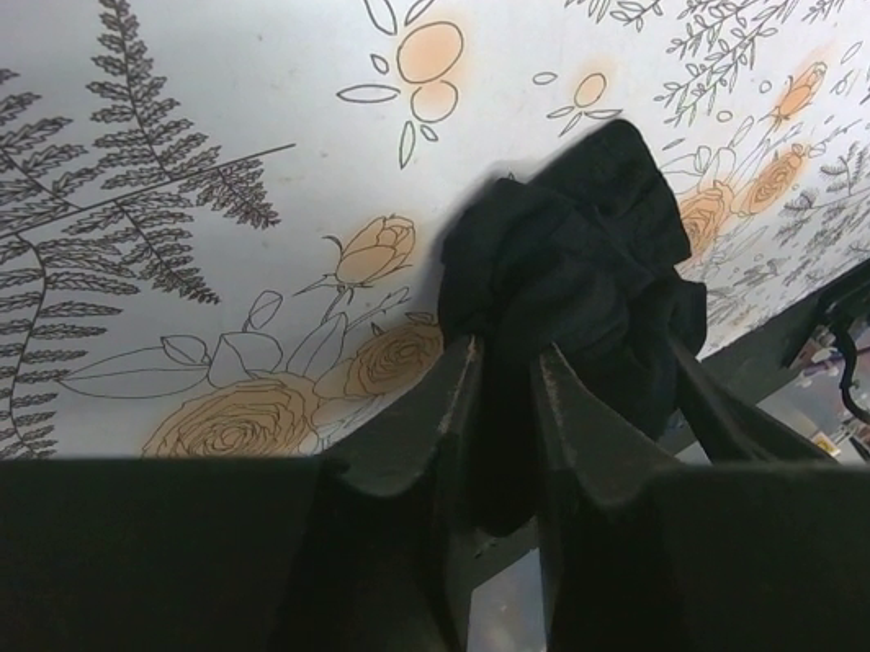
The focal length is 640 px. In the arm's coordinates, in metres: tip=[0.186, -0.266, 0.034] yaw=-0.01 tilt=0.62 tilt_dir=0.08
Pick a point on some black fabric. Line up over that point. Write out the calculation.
Black fabric: at (561, 257)
Going straight down, the gripper lands at: (458, 293)
Gap right in the image ≈ 0.017 m
Gap up in the image ≈ 0.019 m
Image right, in the arm's axes = (cos(yaw), sin(yaw)) = (cos(-0.01), sin(-0.01)) = (1.000, -0.010)
Image up, in the arm's axes = (-sin(yaw), cos(yaw)) = (0.010, 1.000)
Move = gap right × image right + gap up × image up = 0.017 × (1.000, -0.010) + 0.019 × (0.010, 1.000) = (0.017, 0.019) m
Goal = tip + move = (0.186, -0.266) + (0.017, 0.019) = (0.203, -0.247) m
Length of the move = √(0.017² + 0.019²) = 0.025 m
Already lined up (within 0.02 m)? 0.025 ≥ 0.02, so no
